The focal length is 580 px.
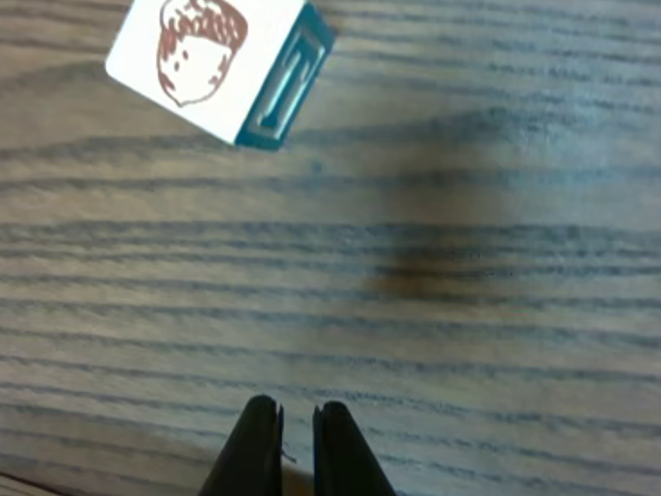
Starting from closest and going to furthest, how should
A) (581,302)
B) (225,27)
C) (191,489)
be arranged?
1. (225,27)
2. (581,302)
3. (191,489)

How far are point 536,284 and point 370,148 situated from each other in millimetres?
47

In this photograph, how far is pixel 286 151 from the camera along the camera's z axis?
13.5 cm

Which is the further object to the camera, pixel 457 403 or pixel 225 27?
pixel 457 403

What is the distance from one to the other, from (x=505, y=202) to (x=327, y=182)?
40 mm

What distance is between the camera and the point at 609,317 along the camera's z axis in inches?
4.95

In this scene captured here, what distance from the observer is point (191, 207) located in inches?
5.54

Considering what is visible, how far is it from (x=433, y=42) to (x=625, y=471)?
10.2 cm

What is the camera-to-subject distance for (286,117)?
127mm

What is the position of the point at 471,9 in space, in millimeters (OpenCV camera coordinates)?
(31, -52, 125)

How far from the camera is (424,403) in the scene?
0.135 metres

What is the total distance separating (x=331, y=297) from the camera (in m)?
0.136

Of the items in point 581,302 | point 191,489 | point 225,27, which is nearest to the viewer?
point 225,27

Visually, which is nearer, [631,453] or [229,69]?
[229,69]

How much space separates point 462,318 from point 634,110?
0.187 feet

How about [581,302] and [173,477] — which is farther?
[173,477]

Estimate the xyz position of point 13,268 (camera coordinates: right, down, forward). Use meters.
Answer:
(-0.084, 0.005, 0.152)

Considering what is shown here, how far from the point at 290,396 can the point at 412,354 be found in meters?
0.031

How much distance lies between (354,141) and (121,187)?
0.196ft

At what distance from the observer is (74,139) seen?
145 mm

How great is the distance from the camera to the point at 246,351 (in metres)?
0.142

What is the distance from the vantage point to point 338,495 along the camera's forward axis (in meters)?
0.066

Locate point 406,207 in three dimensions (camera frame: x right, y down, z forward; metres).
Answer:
(0.017, -0.009, 0.131)
